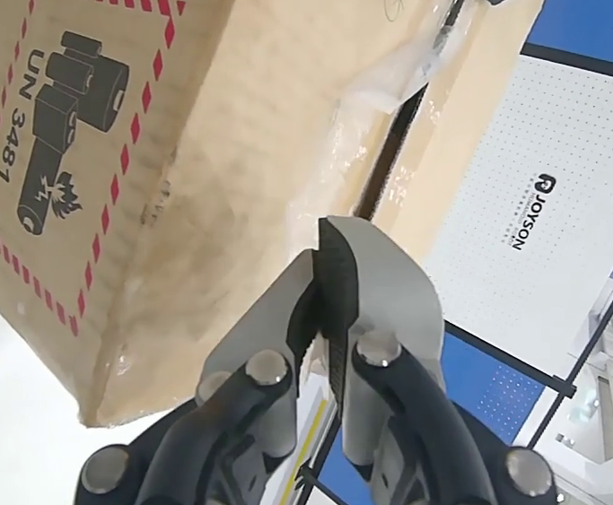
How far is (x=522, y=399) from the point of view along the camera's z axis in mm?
2248

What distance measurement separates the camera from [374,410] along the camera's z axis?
0.271 feet

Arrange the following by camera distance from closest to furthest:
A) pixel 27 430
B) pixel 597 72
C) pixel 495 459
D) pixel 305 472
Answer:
pixel 495 459
pixel 27 430
pixel 597 72
pixel 305 472

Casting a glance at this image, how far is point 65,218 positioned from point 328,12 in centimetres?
10.0

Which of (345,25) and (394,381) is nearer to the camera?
(394,381)

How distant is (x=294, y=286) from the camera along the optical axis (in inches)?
4.41

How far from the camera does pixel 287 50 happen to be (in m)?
0.121

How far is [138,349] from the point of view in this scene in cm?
12.9

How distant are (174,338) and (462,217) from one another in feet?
7.877

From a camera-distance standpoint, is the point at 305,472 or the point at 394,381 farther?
the point at 305,472

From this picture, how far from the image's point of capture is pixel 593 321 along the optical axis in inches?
79.65

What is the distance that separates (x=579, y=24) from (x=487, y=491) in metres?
2.516

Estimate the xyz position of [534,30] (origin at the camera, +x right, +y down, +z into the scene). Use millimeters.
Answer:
(1148, -1108, 2034)

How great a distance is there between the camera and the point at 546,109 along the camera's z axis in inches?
80.80

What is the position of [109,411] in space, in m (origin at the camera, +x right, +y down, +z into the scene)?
(-0.057, 0.046, 0.130)

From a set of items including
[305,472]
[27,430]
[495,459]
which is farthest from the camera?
[305,472]

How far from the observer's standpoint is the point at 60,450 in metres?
0.358

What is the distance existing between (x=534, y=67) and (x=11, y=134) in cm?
244.9

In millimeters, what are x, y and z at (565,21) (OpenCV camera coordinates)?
(1268, -1119, 1945)

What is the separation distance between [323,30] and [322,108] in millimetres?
25

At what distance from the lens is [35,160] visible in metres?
0.143

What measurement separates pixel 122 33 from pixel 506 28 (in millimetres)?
219
